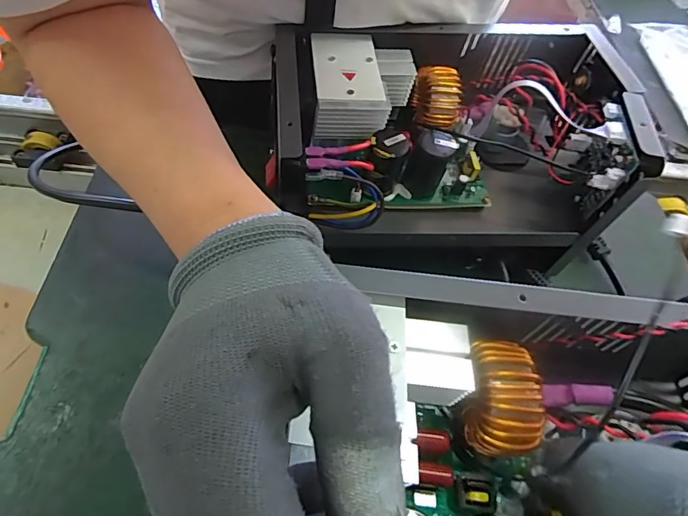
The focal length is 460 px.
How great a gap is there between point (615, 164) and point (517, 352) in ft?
0.615

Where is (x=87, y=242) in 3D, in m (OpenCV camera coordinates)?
(-0.237, -0.014, 0.400)

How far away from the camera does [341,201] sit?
37.2cm

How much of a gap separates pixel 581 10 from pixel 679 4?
141 millimetres

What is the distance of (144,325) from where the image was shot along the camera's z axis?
377 millimetres

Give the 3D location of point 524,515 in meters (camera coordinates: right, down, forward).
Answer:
(0.091, 0.133, 0.272)

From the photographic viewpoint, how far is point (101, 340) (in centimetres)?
36.5

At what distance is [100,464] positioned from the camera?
32.3 cm

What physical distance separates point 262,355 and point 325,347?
1.8 cm

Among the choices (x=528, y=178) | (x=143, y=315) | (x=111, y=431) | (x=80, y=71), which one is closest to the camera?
(x=80, y=71)

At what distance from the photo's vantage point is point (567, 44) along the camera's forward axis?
1.379ft

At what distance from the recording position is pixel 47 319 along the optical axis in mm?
362

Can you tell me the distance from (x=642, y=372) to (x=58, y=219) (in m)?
0.567

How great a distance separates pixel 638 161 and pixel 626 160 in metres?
0.011

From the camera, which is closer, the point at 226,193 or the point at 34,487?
the point at 226,193

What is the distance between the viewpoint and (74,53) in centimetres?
23.0

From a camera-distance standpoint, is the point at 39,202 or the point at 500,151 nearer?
the point at 500,151

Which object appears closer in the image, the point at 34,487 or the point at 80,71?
the point at 80,71

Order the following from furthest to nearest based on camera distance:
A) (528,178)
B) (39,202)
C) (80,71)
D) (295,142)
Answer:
(39,202), (528,178), (295,142), (80,71)

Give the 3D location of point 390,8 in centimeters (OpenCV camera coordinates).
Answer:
(3.5, -19.6, 35.1)

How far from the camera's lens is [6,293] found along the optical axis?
1.468 feet

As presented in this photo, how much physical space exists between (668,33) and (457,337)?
2.275 ft

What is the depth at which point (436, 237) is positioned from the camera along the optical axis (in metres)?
0.384
